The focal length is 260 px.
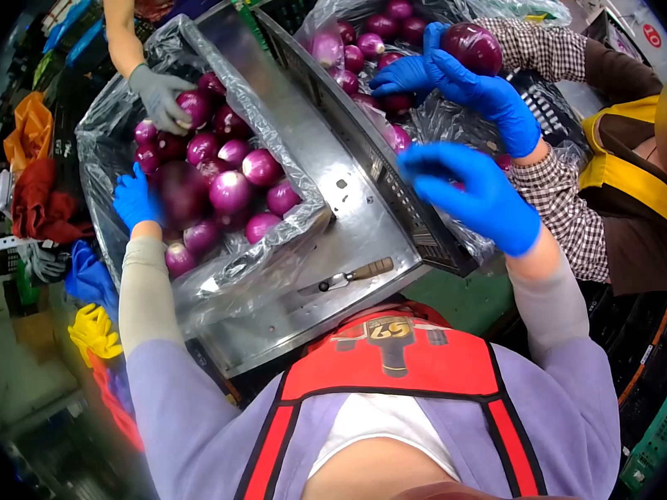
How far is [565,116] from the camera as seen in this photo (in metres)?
0.272

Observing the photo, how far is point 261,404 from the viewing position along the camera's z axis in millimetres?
216

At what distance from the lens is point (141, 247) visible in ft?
1.040

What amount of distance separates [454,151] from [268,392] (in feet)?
0.976

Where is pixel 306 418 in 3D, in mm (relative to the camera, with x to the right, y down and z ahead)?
(-23, 148, 190)

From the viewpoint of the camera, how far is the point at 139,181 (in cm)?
38.6

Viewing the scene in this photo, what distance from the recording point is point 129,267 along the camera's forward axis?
0.942 feet

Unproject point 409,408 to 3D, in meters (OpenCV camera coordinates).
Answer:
(0.066, 0.139, 0.186)

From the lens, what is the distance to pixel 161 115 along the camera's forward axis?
0.378 meters

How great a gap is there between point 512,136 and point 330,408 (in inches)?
13.29

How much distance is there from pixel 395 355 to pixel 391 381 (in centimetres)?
3.7

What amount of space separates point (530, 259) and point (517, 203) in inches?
2.43

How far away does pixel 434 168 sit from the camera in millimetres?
214

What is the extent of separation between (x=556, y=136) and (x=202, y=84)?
819 mm

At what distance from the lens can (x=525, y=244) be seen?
0.191 metres

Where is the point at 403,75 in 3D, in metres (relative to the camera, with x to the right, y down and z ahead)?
(0.128, -0.317, 0.375)

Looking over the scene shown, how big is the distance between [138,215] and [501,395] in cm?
59.2

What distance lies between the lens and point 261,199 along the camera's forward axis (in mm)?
513
